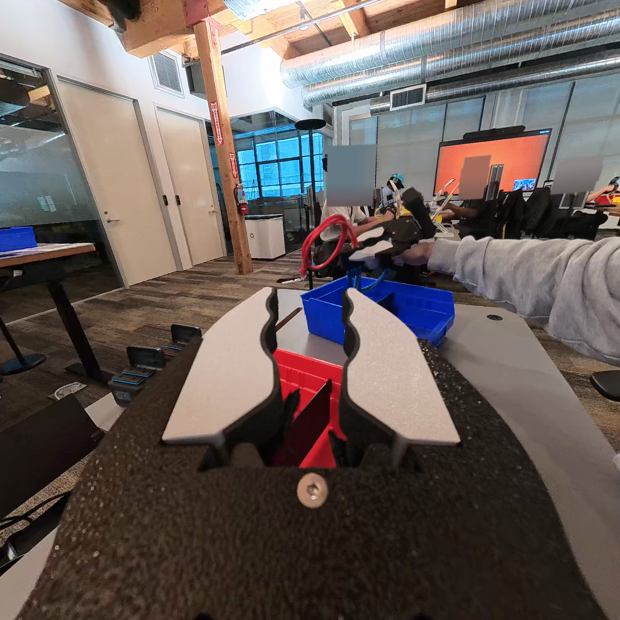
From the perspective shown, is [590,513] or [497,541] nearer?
[497,541]

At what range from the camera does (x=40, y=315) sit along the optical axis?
2.87m

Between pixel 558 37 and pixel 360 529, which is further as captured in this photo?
pixel 558 37

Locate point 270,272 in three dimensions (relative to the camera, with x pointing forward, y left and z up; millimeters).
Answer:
(4018, 616, 576)

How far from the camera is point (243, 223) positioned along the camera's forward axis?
3.79 meters

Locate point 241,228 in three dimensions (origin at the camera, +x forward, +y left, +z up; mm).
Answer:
(3738, 991, 1172)

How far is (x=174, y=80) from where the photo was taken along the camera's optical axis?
3.95 m

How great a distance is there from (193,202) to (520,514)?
17.552 ft

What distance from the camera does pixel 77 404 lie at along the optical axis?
39.6 cm

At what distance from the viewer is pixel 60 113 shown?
9.371 ft

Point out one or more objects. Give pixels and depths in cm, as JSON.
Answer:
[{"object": "blue bin", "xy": [419, 312], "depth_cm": 65.1}, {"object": "grey bench", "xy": [523, 379], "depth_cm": 45.7}, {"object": "grey sleeve", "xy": [536, 278], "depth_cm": 45.1}]

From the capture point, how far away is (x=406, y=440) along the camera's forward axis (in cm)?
6.2

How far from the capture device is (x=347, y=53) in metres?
3.81

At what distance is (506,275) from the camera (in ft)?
1.55

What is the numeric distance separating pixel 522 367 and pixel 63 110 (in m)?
4.50

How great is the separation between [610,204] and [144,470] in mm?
5274

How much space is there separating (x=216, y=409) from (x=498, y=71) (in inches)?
290.22

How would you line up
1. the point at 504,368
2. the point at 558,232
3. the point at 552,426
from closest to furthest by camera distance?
the point at 552,426, the point at 504,368, the point at 558,232
